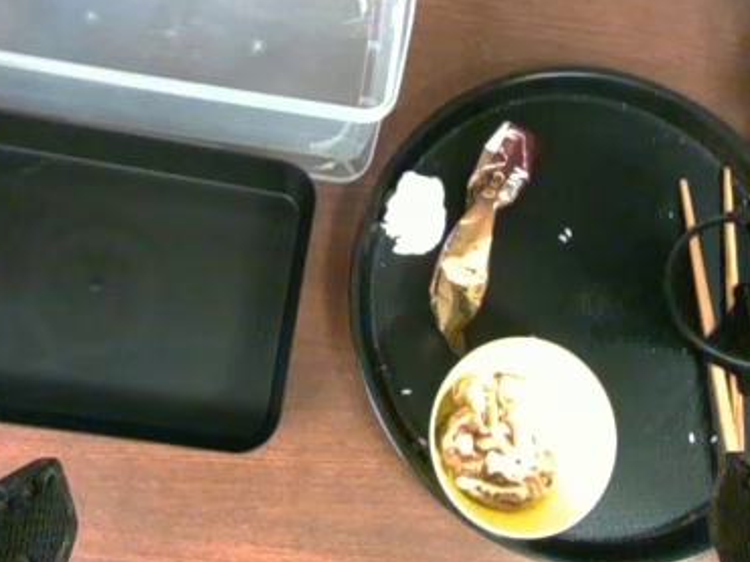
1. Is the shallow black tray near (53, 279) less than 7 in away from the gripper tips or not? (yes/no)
no
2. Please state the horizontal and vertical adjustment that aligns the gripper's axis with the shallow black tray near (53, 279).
8.9 in to the left; 5.0 in down
